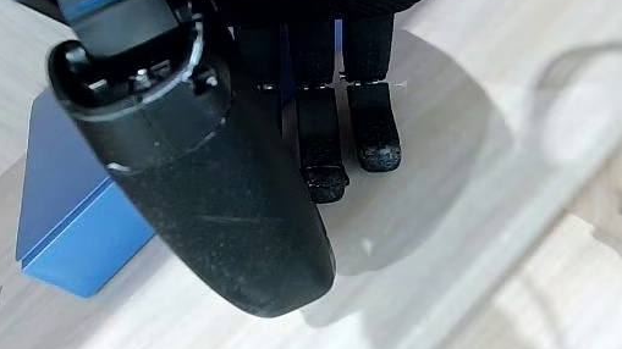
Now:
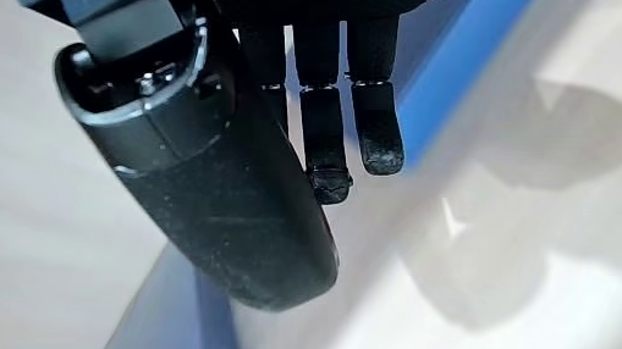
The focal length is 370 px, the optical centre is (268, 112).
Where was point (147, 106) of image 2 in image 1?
moved
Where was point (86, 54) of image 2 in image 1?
on the gripper
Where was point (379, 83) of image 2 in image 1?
moved
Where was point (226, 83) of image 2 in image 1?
on the gripper
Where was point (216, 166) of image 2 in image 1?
on the gripper
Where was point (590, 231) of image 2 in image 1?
out of view
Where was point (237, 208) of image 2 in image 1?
on the gripper
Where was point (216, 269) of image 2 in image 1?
on the gripper
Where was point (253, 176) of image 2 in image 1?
on the gripper
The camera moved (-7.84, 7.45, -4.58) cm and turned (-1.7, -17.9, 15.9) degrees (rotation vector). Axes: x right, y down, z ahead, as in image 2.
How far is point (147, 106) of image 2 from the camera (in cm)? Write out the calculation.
Same point in image 1: it moved, so can't triangulate
Depth ≈ 5.5 cm
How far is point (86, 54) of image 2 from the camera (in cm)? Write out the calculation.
Same point in image 1: it moves with the camera, so can't triangulate
Depth ≈ 5.9 cm
